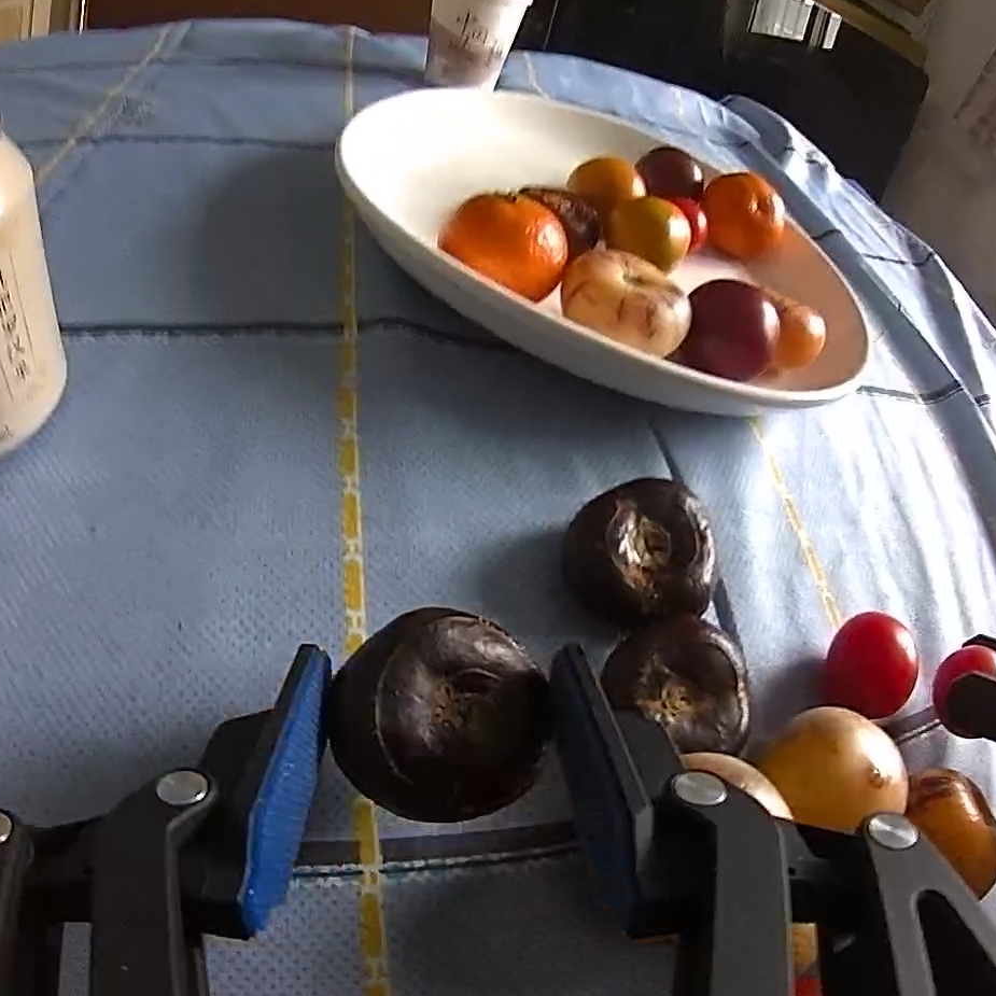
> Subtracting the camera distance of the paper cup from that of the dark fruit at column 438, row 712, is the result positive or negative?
negative
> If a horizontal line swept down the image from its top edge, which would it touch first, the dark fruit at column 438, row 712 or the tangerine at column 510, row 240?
the tangerine
